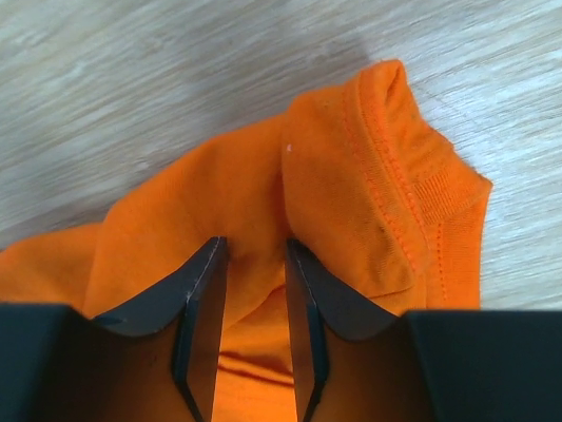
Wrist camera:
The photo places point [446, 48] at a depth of 0.128 m.
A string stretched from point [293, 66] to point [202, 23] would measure 0.033 m.
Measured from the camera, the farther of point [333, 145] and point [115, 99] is point [115, 99].
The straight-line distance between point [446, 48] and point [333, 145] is 0.054 m.
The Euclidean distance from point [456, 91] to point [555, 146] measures 0.037 m.
